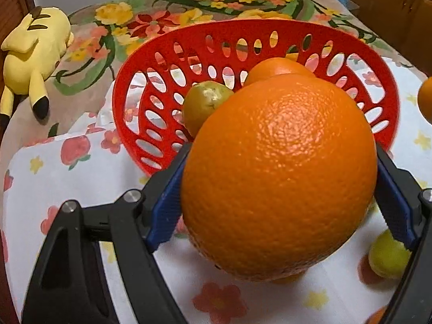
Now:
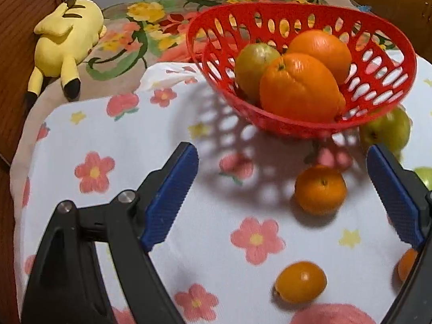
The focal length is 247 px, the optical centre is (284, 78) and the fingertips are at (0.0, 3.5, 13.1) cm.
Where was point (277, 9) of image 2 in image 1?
[233, 27]
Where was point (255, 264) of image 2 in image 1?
out of view
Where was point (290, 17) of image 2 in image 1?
[249, 36]
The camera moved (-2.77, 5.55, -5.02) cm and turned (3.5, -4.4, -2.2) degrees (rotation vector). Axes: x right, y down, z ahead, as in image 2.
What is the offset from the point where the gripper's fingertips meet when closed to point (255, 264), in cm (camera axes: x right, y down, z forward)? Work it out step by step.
Same point in image 1: out of view, so can't triangulate
Depth by eye ≈ 15.7 cm
Right of the camera ≈ -2.4 cm
Down from the camera ≈ 15.1 cm
From the fingertips = (right, down, depth) - fingertips = (-2.4, 15.1, 15.7) - (0.0, 3.5, 13.1) = (-2.4, 11.6, 2.6) cm
If I closed now, would that point be between the fingertips? no
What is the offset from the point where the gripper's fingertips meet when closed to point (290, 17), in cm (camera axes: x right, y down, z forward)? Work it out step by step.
Same point in image 1: (249, 36)
Lens distortion: small
Corrected for the turn = (249, 36) rotated by (-3.5, 4.4, 2.2) degrees = (270, 51)
Shift in y = 51 - 17 = 34 px
Pixels from centre = 51 - 78 = -27 px
Depth = (focal length × move down - pixels from centre × move ahead) / shift = (247 × 5.55 - (-27) × (-5.02)) / 34 = (1370.85 - 135.54) / 34 = 1235.31 / 34 = 36.3 cm
Right of the camera ≈ 0.9 cm
Down from the camera ≈ -9.2 cm
From the fingertips = (right, down, depth) - fingertips = (0.9, -9.2, 36.3) - (0.0, 3.5, 13.1) = (0.9, -12.7, 23.2) cm
If I closed now, would that point be between the fingertips? no
